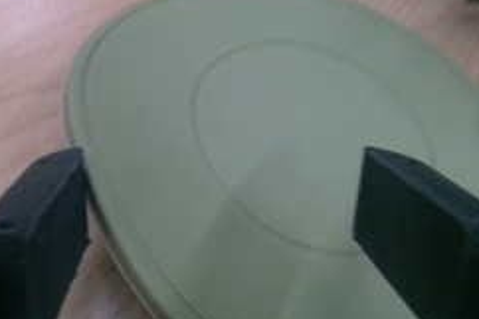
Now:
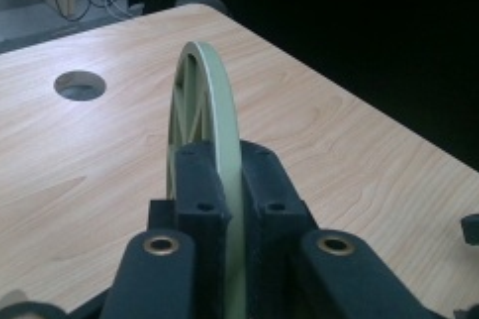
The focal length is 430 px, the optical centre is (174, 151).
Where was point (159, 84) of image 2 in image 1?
out of view
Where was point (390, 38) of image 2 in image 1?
out of view
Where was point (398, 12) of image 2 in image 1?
out of view
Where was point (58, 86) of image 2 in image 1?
out of view
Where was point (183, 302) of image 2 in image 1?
on the gripper
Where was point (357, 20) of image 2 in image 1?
out of view
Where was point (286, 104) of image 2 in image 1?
out of view
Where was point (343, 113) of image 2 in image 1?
out of view
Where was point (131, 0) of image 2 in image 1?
out of view
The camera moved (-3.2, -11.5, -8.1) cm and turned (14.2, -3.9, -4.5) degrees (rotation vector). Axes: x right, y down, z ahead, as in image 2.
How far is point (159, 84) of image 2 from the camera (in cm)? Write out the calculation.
In image 1: out of view, so can't triangulate
Depth ~ 43.7 cm
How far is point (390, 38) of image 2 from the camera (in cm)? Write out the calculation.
In image 1: out of view, so can't triangulate
Depth ~ 88.3 cm
